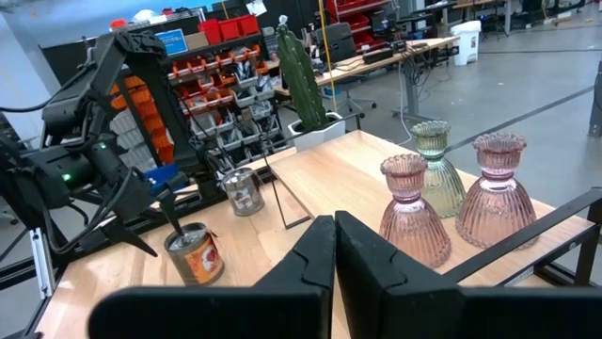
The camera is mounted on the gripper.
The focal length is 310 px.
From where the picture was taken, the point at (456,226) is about 306 millimetres away.
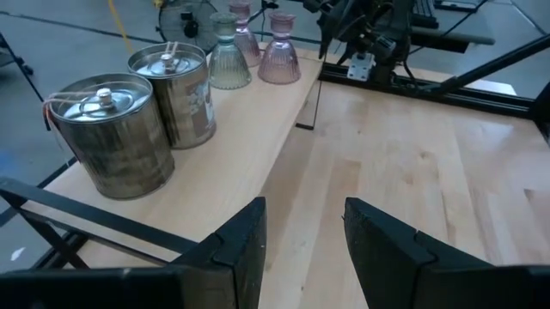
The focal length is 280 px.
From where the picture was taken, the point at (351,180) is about 486 millimetres away.
